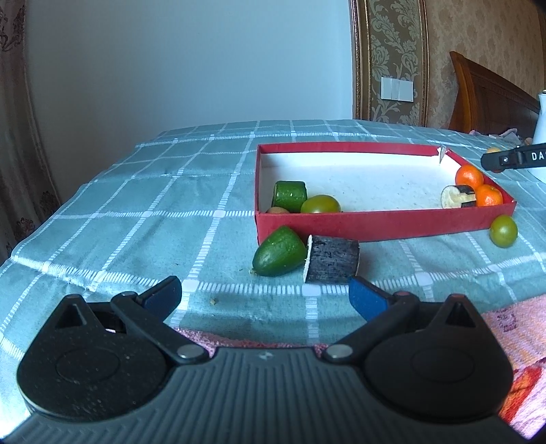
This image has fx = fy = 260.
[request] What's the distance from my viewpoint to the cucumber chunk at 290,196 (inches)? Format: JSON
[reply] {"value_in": 9.0}
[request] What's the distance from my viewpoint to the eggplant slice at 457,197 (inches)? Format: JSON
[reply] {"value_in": 8.6}
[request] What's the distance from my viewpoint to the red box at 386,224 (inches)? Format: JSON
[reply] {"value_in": 7.7}
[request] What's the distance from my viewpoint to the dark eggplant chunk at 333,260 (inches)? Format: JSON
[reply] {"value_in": 6.2}
